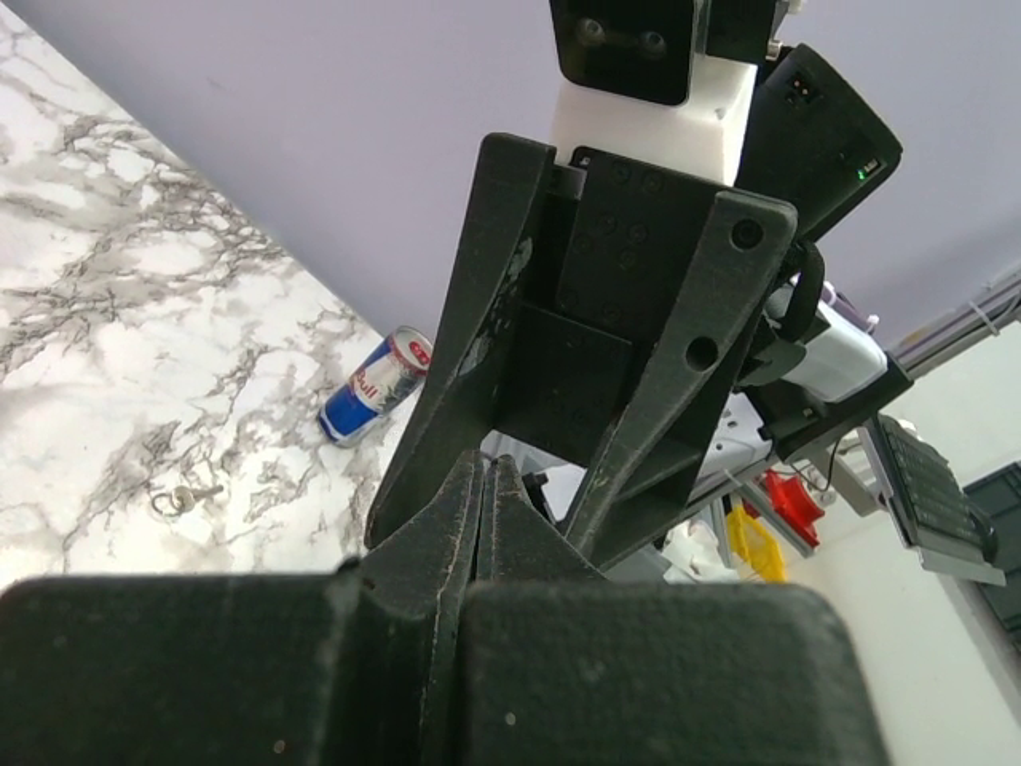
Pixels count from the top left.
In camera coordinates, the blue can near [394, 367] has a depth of 56 cm.
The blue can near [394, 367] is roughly 5 cm across.
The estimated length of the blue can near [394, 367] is 14 cm.
